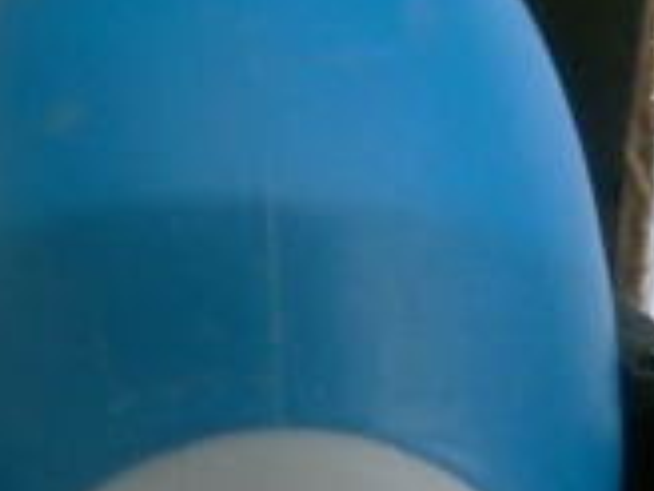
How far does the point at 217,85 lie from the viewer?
6.9cm

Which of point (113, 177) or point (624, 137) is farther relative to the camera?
point (624, 137)

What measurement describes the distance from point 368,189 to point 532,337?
18 millimetres

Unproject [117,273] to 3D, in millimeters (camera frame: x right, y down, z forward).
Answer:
(-16, 2, 65)

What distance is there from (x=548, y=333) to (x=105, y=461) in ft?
0.122

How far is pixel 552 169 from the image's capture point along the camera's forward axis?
3.15 inches

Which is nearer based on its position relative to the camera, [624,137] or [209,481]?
[209,481]

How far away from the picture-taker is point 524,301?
0.075 metres

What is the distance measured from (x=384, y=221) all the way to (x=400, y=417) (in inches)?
0.58

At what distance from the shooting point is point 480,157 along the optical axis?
75mm

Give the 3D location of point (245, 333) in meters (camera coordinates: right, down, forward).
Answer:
(-0.006, 0.007, 0.065)

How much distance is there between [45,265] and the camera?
2.57 inches

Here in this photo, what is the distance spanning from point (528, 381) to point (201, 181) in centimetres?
3.0

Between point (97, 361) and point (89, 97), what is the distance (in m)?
0.021

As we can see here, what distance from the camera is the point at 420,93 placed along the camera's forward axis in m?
0.074

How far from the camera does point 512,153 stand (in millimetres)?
77

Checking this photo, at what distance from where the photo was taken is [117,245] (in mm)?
65

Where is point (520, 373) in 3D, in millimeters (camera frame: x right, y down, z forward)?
(15, 10, 74)

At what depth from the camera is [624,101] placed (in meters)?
0.119

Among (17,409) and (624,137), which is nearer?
(17,409)
